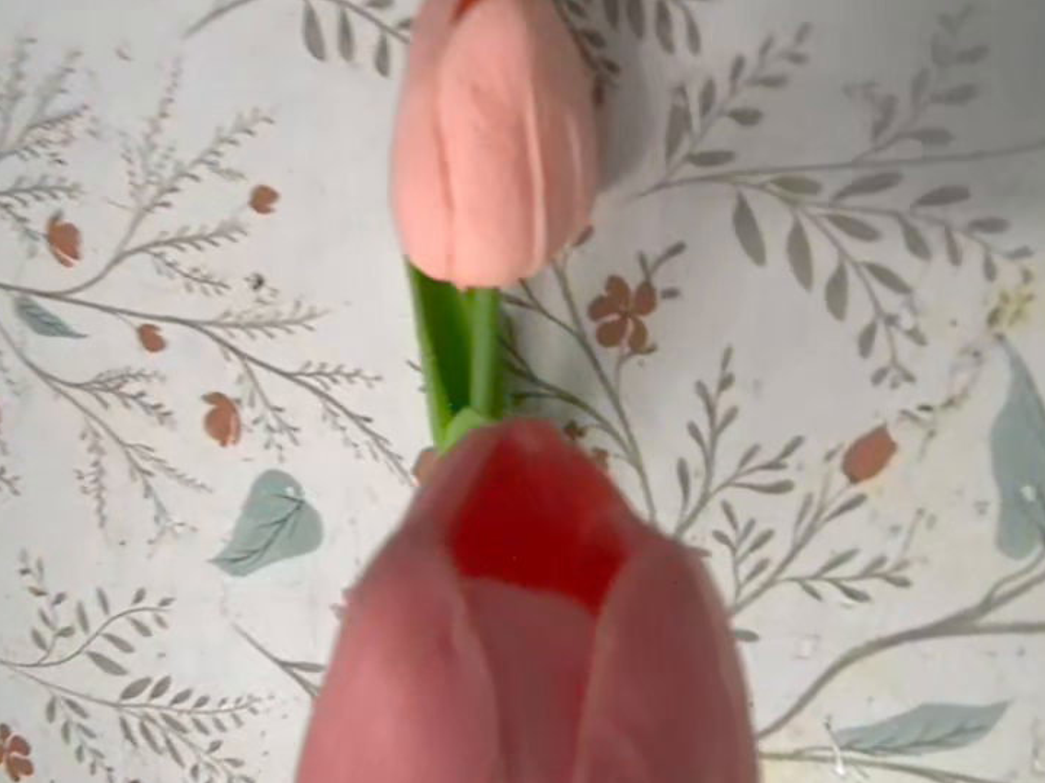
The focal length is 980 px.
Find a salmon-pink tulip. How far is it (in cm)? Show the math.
Position in the image: (490, 163)
Endpoints: (396, 131), (593, 131)
Apparent size = 593 - 396 = 197 px
True size ≈ 2.9 cm
Distance from the camera = focal length × true size / apparent size = 980 × 2.9 / 197 = 14.4 cm
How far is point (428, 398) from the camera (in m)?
0.182
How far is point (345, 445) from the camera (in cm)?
20.6
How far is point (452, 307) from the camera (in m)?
0.180
